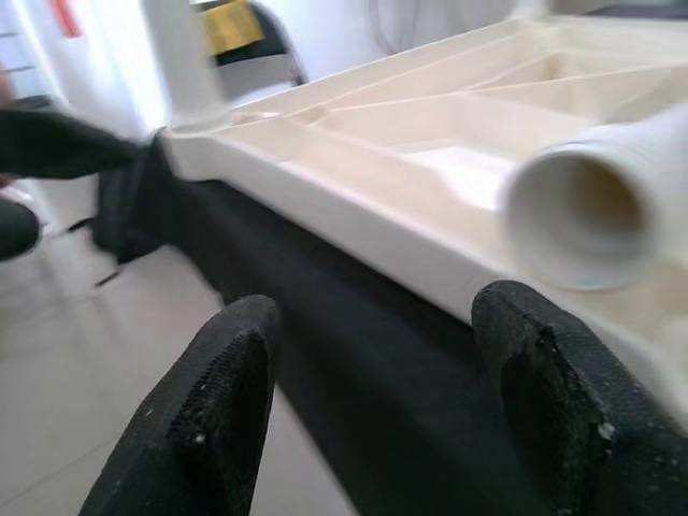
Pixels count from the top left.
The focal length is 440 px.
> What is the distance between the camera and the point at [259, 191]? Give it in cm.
That's 29.6cm.
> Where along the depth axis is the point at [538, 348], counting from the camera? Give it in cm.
About 7.1cm from the camera.
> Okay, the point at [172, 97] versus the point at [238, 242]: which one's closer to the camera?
Going with the point at [238, 242].
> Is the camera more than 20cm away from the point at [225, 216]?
yes
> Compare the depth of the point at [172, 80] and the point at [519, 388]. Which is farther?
The point at [172, 80] is more distant.
